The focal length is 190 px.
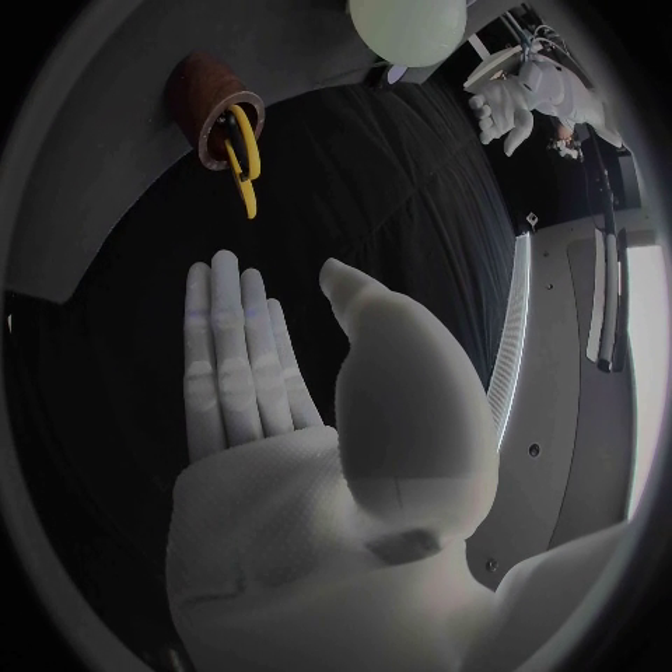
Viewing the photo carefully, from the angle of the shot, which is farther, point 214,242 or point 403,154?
point 403,154

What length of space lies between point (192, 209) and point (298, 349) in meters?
0.494

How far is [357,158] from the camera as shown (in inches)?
26.27

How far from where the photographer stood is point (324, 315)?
62.5 cm

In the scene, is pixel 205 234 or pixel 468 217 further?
pixel 468 217

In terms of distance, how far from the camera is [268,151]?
51.3 cm

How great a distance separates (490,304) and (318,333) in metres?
1.483

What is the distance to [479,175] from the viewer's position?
48.10 inches

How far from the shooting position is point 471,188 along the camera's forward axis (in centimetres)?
111.5

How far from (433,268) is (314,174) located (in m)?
0.685

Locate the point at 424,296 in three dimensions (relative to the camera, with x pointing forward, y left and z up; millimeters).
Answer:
(846, -460, 153)

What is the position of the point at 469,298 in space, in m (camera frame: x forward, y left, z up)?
(1.045, -0.926, 0.193)

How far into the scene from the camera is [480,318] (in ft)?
3.672

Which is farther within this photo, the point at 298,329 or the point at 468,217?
the point at 468,217

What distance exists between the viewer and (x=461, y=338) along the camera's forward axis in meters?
0.999

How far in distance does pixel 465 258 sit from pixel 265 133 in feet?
4.122

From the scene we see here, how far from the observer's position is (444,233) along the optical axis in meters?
0.922
